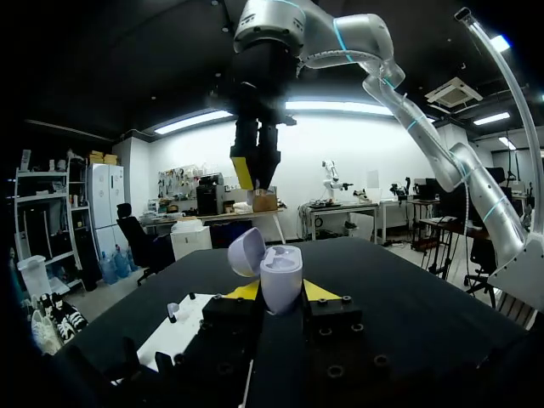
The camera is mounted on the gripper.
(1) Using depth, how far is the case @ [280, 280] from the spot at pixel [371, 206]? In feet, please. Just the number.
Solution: 8.1
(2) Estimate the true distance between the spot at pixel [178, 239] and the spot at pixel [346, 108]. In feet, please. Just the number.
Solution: 11.1
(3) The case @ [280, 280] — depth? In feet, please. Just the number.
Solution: 0.3
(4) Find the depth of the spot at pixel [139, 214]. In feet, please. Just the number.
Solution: 8.7
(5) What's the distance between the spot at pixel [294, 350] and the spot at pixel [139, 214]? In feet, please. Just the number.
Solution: 12.4
